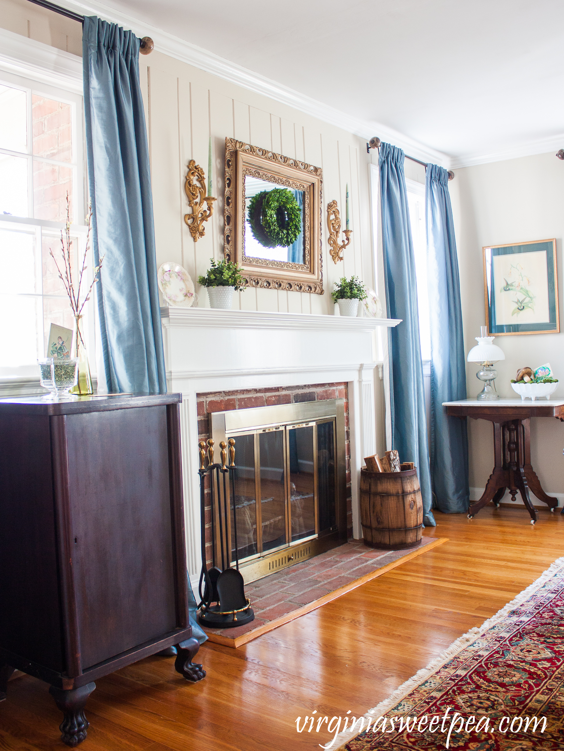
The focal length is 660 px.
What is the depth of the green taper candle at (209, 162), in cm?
315.4
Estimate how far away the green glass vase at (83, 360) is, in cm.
242.4
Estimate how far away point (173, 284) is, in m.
3.02
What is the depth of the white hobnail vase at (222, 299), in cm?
315.0
